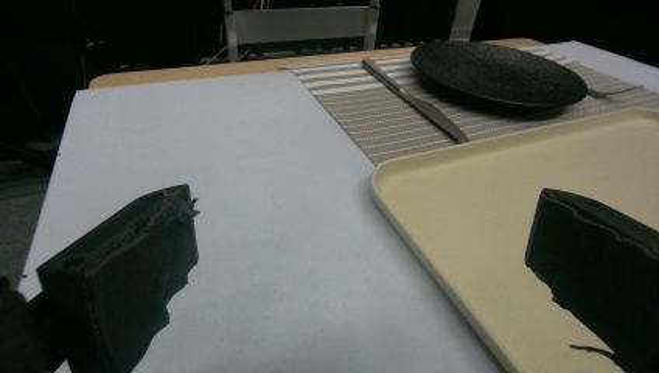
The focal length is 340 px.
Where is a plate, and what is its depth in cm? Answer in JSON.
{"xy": [499, 73], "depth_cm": 44.6}
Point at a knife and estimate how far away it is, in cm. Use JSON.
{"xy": [429, 111], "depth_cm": 35.8}
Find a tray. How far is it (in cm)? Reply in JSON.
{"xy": [456, 193], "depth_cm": 25.6}
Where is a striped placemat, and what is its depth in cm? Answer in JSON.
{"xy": [392, 134], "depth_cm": 32.4}
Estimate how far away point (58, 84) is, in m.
1.128
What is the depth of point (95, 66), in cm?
136.4
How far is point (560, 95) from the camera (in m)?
0.390
